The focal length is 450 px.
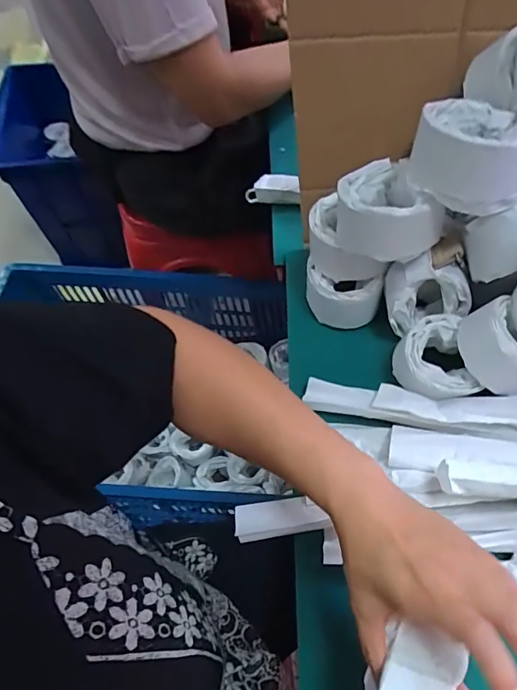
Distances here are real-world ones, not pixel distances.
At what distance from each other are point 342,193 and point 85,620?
1.256 ft

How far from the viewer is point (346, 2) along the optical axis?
50.0 cm

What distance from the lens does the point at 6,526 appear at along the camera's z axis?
19.3 centimetres

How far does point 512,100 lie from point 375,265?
182mm

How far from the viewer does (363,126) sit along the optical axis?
1.778 feet

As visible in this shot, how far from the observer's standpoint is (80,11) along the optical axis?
841mm

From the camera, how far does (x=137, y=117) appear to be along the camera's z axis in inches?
34.91

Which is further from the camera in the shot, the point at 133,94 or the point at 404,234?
the point at 133,94

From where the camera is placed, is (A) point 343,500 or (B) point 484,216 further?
(B) point 484,216

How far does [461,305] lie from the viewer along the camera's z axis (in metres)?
0.463

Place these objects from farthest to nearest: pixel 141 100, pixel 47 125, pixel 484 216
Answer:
pixel 47 125, pixel 141 100, pixel 484 216

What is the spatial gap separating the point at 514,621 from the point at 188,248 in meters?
0.991

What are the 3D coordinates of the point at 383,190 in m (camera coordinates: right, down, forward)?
(0.126, -0.140, 0.455)

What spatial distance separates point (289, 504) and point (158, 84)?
0.661 meters

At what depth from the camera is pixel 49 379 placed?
0.244 metres

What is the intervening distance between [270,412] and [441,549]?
0.144 metres

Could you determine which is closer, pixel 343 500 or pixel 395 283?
pixel 343 500

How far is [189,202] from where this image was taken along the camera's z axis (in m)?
0.960

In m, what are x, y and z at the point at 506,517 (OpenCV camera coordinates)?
(0.220, 0.153, 0.344)

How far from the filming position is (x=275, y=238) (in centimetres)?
65.8

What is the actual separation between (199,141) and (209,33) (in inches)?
7.96

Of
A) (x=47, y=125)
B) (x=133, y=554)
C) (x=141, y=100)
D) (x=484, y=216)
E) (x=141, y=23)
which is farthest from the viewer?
(x=47, y=125)

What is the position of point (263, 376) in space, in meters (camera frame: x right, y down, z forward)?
(0.007, 0.028, 0.340)
